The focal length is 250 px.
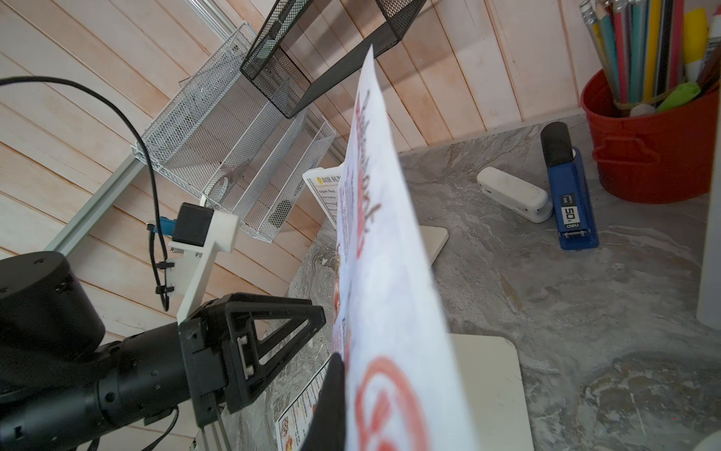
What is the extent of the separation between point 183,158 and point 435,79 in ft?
1.734

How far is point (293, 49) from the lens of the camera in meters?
0.593

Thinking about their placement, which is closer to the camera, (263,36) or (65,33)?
(263,36)

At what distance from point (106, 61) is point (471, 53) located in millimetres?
696

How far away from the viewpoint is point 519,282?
31.4 cm

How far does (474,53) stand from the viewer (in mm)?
423

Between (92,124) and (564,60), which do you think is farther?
(92,124)

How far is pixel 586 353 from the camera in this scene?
0.243 meters

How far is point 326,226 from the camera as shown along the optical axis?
72.4 cm

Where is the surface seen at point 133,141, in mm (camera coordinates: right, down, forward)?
(-446, -159, 529)

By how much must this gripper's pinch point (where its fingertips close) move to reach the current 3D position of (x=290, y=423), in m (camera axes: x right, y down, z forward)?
(-0.098, 0.278, 0.347)

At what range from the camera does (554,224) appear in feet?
1.057

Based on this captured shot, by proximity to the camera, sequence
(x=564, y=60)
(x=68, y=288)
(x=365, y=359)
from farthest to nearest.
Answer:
(x=564, y=60)
(x=68, y=288)
(x=365, y=359)

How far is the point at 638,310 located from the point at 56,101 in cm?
89.0

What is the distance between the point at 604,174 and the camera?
284 millimetres

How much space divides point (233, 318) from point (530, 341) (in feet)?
1.001

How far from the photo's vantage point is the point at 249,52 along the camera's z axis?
0.471 meters

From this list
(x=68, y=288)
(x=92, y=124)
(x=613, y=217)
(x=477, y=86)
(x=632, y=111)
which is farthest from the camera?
(x=92, y=124)

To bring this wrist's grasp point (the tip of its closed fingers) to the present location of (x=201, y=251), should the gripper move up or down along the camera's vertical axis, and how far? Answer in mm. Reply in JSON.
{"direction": "up", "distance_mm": 28}

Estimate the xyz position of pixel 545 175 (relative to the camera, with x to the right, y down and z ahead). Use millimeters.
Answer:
(288, -63, 363)

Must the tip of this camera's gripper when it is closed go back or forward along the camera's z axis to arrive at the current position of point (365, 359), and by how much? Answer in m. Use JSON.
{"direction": "back", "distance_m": 0.026}

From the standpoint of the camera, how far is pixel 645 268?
24.5cm

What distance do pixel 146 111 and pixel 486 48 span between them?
67.1cm

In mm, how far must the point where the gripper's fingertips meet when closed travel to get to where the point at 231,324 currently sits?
115

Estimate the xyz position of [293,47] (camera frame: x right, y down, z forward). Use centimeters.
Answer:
(-12.2, -37.9, 58.5)

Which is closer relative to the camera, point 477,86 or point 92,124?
point 477,86

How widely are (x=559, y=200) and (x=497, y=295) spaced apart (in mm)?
127
